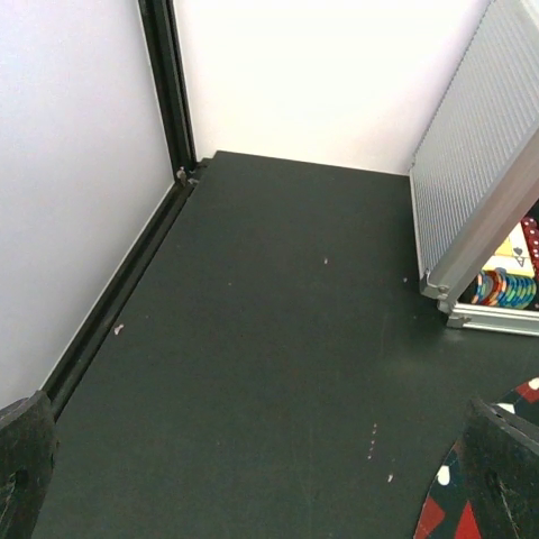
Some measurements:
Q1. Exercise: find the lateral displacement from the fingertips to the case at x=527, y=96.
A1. Right: 17.5 centimetres

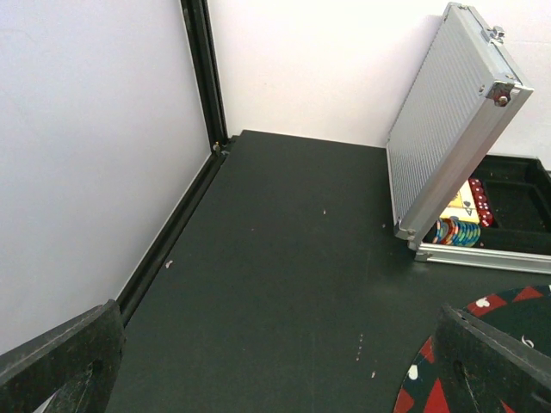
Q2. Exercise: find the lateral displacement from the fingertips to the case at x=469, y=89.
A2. Right: 17.0 centimetres

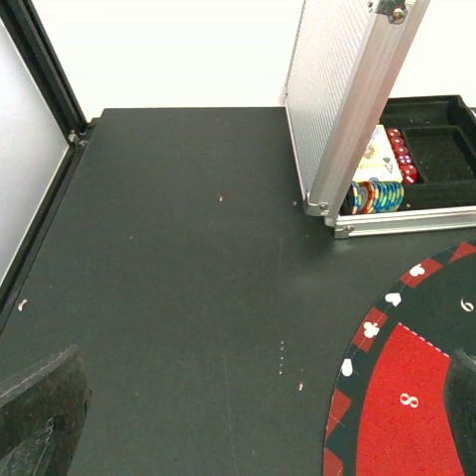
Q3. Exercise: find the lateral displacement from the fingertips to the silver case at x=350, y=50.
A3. Right: 5.6 centimetres

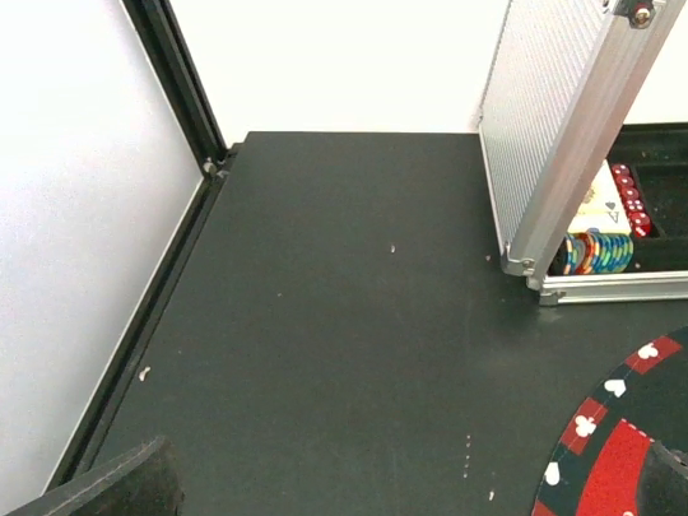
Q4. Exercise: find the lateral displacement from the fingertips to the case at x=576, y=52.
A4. Right: 8.8 centimetres

